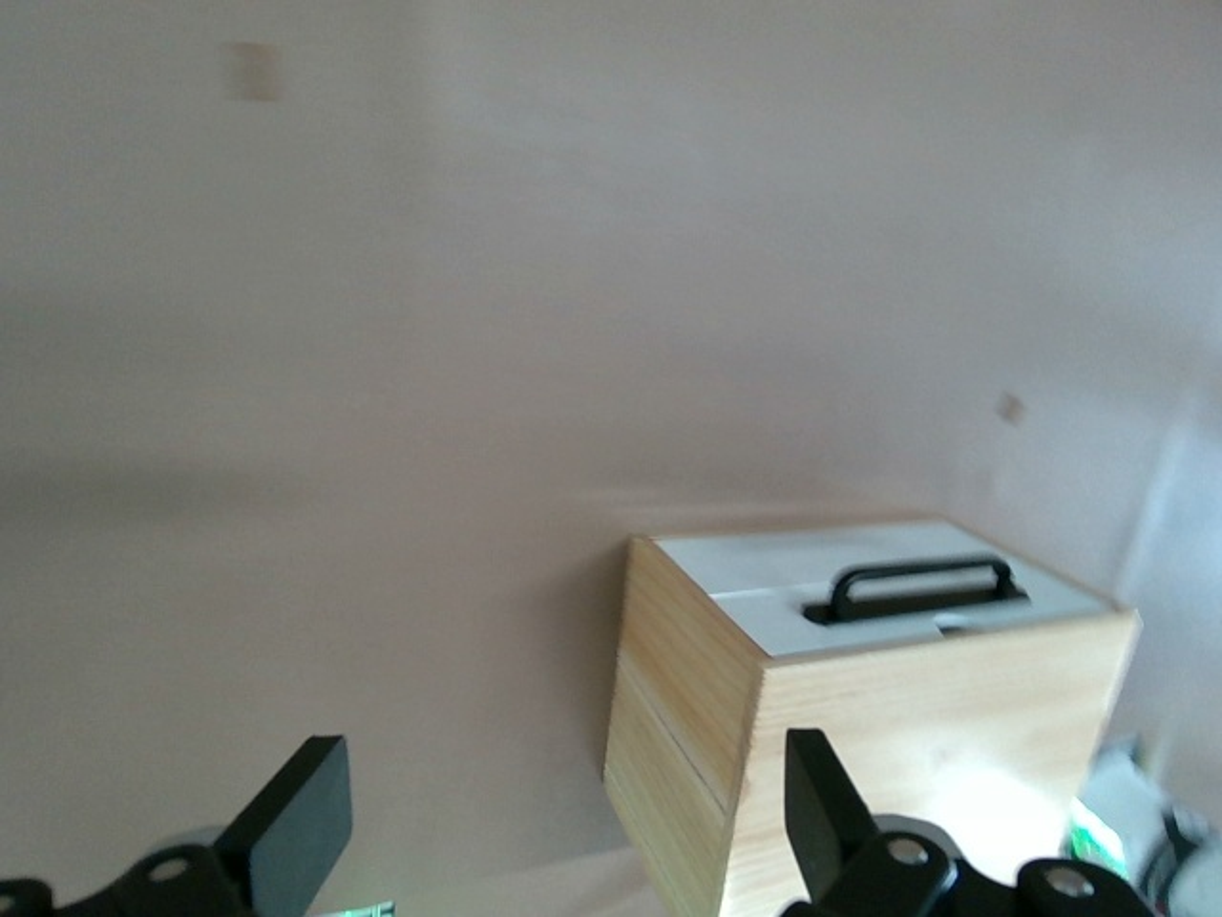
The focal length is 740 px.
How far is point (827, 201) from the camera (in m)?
0.588
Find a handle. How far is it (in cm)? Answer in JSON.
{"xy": [842, 610], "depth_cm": 50.3}
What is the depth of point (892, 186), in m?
0.605
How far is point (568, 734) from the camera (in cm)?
66.2
